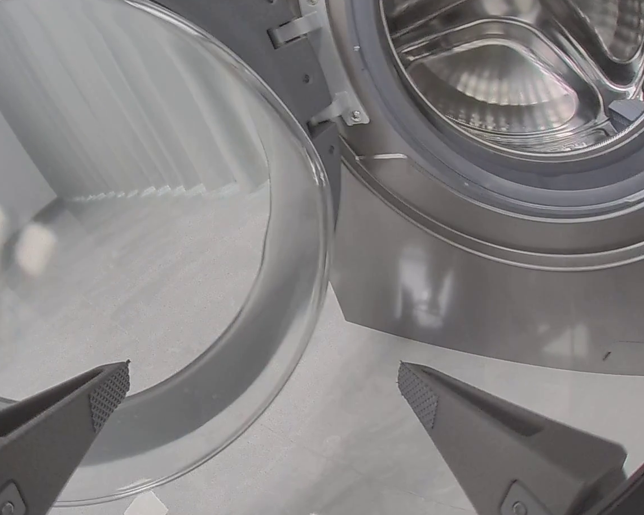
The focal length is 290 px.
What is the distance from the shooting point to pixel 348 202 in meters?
0.331

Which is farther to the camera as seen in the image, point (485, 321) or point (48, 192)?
point (48, 192)

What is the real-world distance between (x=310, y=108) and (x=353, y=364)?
440 mm

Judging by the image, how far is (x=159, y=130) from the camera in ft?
3.600

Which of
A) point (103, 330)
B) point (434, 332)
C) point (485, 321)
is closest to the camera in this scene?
point (485, 321)

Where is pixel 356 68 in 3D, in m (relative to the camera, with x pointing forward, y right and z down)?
(0.203, 0.033, -0.144)

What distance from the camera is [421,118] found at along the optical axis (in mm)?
232

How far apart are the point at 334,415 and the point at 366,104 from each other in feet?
1.480

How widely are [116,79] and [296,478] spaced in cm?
151.2

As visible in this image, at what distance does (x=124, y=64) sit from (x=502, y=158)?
1342 mm

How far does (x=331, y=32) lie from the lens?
0.196 metres

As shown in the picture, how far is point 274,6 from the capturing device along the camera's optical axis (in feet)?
0.548

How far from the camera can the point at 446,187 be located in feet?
0.899

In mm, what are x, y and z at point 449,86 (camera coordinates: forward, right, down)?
(267, 138, -168)

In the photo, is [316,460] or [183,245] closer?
[316,460]

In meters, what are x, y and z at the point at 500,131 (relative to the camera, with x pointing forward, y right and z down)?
(0.268, 0.187, -0.120)

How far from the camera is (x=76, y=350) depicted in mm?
720

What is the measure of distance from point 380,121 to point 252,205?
88.3 centimetres

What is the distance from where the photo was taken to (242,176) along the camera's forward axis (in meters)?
1.073

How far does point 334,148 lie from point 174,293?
29.56 inches

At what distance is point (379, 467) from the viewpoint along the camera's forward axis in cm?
39.1

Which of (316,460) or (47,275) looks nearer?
(316,460)

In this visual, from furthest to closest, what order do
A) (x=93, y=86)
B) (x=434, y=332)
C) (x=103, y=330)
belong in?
(x=93, y=86) → (x=103, y=330) → (x=434, y=332)
